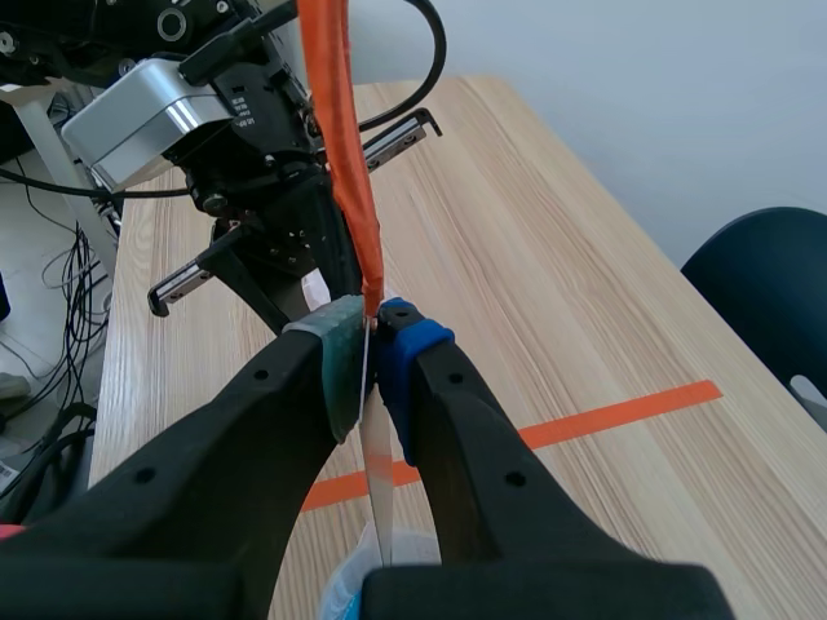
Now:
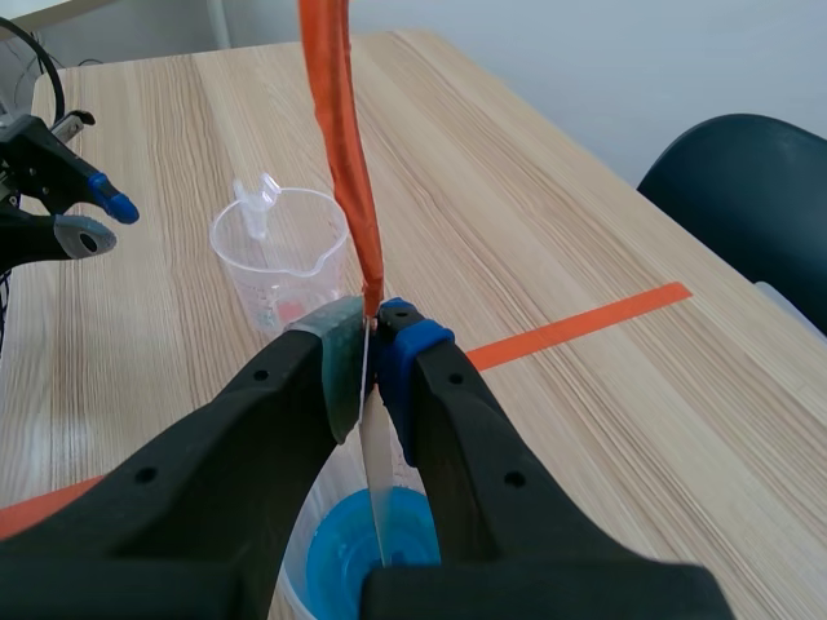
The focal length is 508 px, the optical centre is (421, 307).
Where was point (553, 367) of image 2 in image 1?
[576, 459]
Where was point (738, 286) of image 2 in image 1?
[771, 390]
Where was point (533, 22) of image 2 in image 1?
[601, 69]
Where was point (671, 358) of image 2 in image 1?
[691, 461]
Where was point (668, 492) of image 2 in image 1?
hidden
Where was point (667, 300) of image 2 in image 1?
[696, 399]
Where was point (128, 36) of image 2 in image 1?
hidden
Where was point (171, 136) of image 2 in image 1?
hidden
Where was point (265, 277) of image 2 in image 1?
hidden
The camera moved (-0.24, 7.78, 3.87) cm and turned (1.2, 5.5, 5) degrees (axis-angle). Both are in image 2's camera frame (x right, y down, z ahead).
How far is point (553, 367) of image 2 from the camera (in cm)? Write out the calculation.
Match in image 1: (576, 459)
Lens distortion: small
With the camera's turn undone = (576, 459) rotated by (-1.2, -5.5, -5) degrees = (538, 455)
Shift in y = 455 - 367 = 88 px
Pixels from centre = 455 - 307 = 148 px
Depth = (focal length × move down - pixels from centre × move ahead) / shift = (508 × 7.78 - 148 × 3.87) / 88 = (3952.24 - 572.76) / 88 = 3379.48 / 88 = 38.4 cm
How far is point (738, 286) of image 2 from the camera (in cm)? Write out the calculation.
Match in image 1: (771, 390)
Lens distortion: small
With the camera's turn undone = (771, 390) rotated by (-1.2, -5.5, -5) degrees = (710, 369)
Shift in y = 369 - 286 = 83 px
Pixels from centre = 369 - 307 = 62 px
Depth = (focal length × move down - pixels from centre × move ahead) / shift = (508 × 7.78 - 62 × 3.87) / 83 = (3952.24 - 239.94) / 83 = 3712.3 / 83 = 44.7 cm
